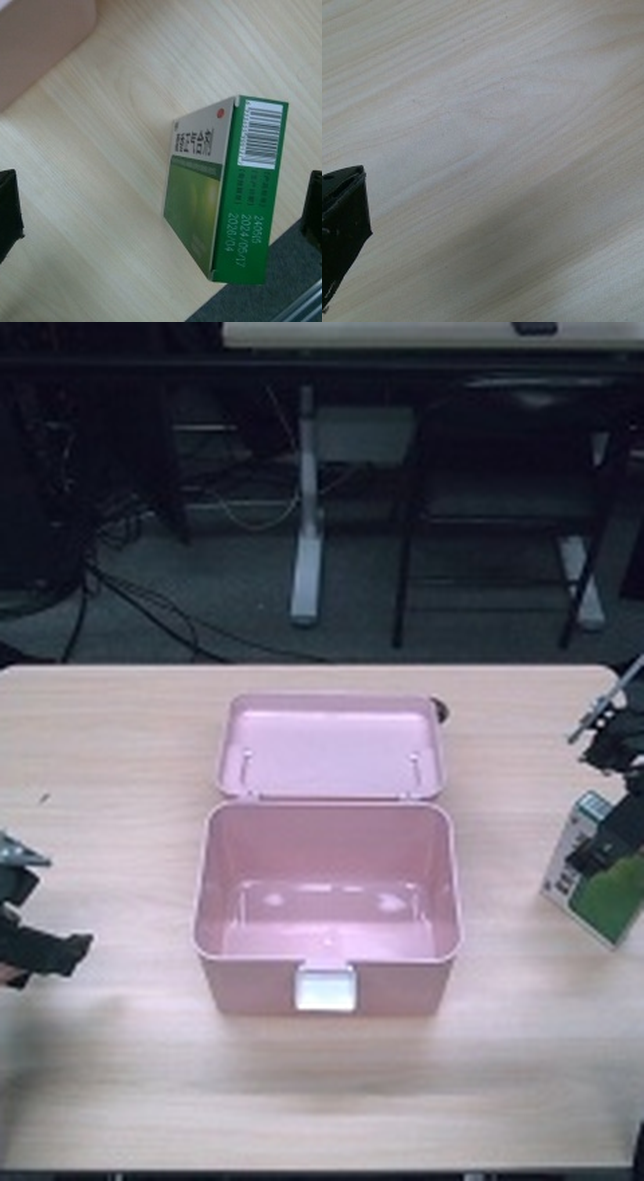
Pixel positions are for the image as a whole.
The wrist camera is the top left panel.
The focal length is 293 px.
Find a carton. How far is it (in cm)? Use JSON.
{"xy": [223, 187], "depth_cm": 13.9}
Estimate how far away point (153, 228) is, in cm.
28.3
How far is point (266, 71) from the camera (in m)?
0.279
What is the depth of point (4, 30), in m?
0.162
